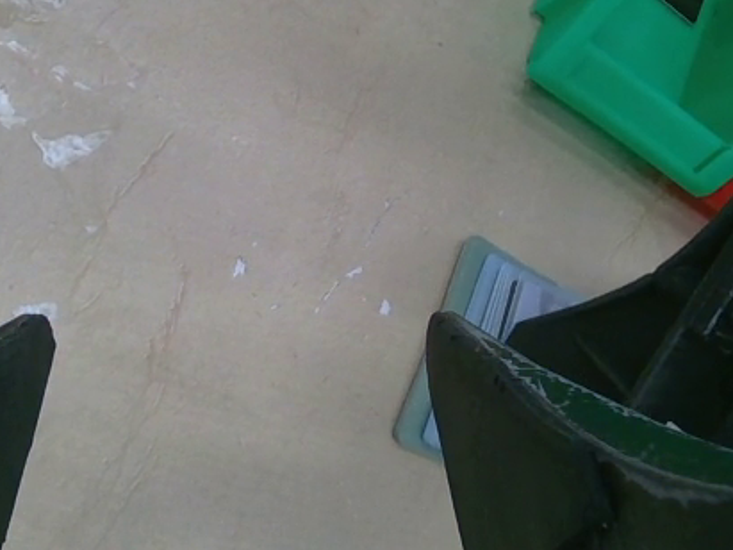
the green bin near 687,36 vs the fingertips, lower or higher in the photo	higher
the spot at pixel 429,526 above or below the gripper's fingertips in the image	below
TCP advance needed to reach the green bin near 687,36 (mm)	271
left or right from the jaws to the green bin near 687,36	right
